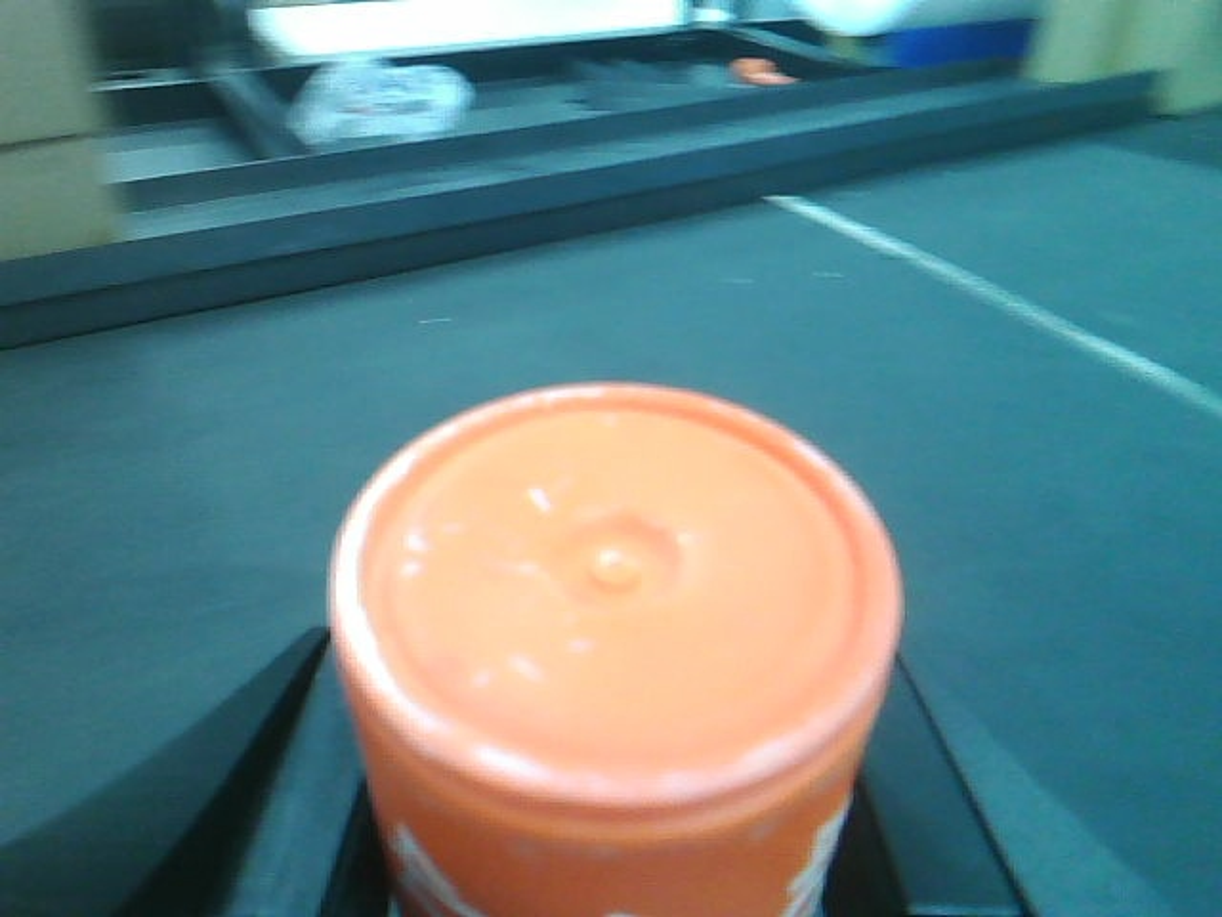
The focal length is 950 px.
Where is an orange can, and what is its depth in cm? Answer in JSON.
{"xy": [617, 597], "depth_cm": 9.5}
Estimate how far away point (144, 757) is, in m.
0.477
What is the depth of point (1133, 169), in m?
1.252
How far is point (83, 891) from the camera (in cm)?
7.2
